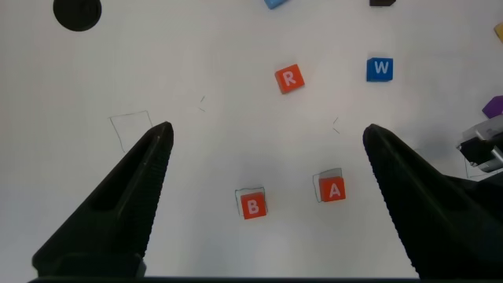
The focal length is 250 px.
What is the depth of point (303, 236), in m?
0.353
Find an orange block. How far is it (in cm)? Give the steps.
Pixel: (288, 75)
Edges: (278, 83), (300, 74)
Apparent span = √((300 − 278)² + (83 − 74)²) = 24 px
Real span ≈ 3.1 cm
Depth = focal length × real span / apparent span = 250 × 3.1 / 24 = 32.3 cm
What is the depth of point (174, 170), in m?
0.338
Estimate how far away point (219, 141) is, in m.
0.341
